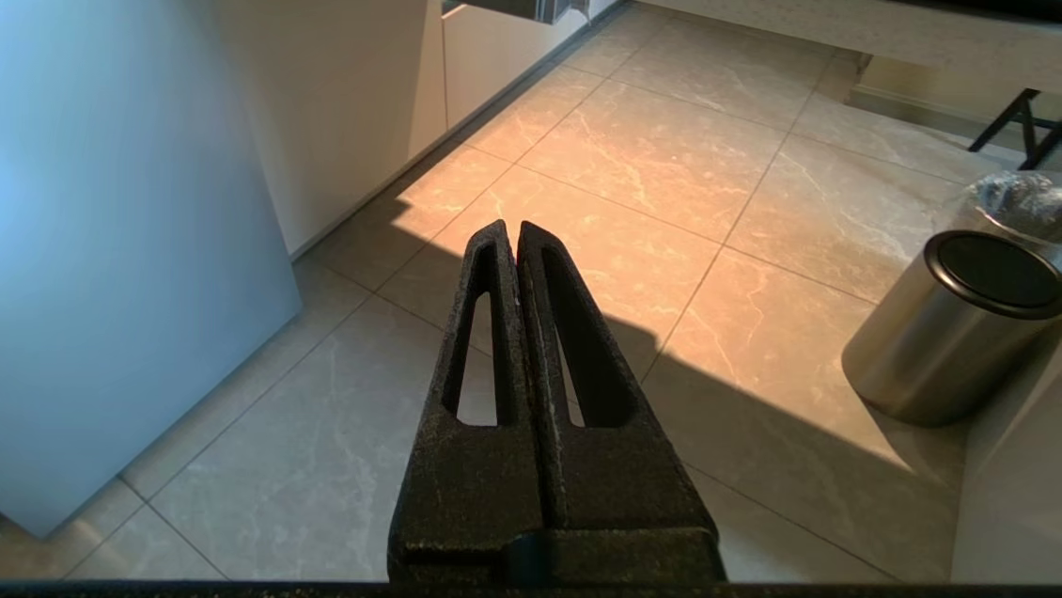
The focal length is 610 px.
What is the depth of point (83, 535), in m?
1.052
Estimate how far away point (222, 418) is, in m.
1.205
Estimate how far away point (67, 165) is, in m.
0.807
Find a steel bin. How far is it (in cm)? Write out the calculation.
Position in the image: (949, 325)
Opposite edges: (905, 271), (1000, 379)
Span in pixels = sqrt((1000 - 905)^2 + (379 - 271)^2) = 144 px
True span: about 25.2 cm
Distance from the camera = focal length * true span / span in pixels = 610 * 25.2 / 144 = 106.8 cm
